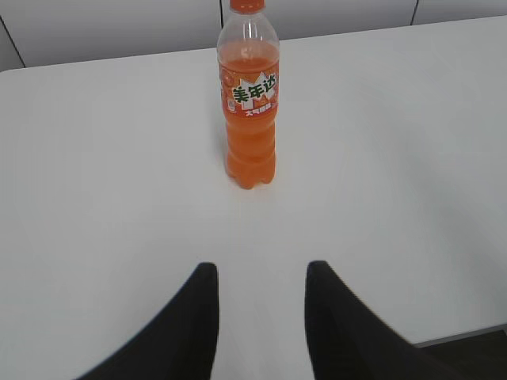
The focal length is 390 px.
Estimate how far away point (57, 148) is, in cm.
52.7
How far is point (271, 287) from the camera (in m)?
0.380
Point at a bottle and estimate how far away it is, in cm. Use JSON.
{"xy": [249, 45], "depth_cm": 35.0}
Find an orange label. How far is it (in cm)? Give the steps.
Position in the image: (249, 93)
Edges: (222, 92), (277, 90)
Size in the image = sqrt((277 - 222)^2 + (92 - 90)^2) = 55 px
True size: about 5.5 cm
Depth = focal length * true size / size in the image = 390 * 5.5 / 55 = 39.0 cm
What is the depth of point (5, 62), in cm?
71.1
